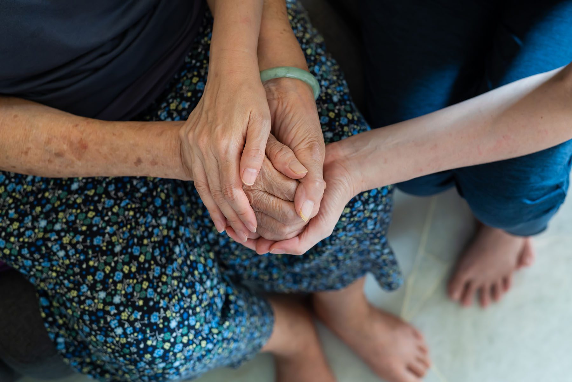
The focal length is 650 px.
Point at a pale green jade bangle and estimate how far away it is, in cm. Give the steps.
Location: (291, 75)
Endpoints: (262, 70), (319, 83)
Apparent size = sqrt((319 - 262)^2 + (83 - 70)^2) = 58 px
Actual size: about 6.5 cm
Distance = focal length * actual size / apparent size = 650 * 6.5 / 58 = 72.8 cm
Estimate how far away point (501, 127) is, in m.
0.707
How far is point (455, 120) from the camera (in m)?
0.723
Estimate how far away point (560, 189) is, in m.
0.802
